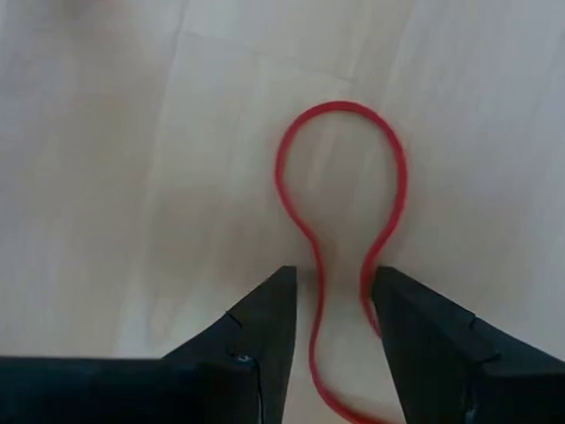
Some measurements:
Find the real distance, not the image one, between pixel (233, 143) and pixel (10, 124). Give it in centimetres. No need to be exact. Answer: 6 cm.
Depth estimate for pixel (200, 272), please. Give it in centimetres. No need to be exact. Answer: 11 cm.
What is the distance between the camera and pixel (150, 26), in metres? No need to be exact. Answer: 0.10 m.
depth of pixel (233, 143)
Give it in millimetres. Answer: 101 mm.
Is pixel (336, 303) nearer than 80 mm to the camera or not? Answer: No.
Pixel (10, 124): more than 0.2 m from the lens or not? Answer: No.
